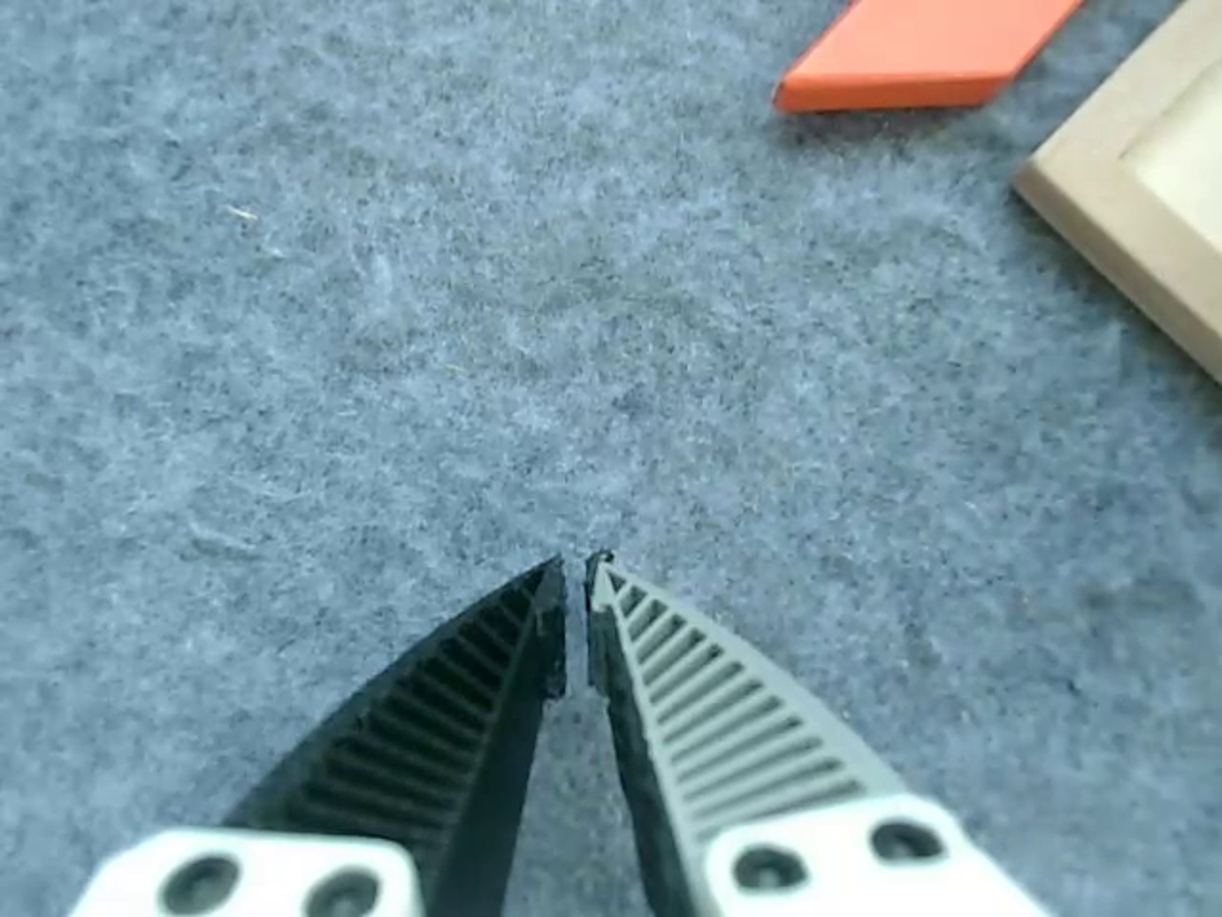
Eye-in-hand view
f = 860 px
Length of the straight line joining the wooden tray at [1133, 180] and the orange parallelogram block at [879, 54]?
~4.1 cm.

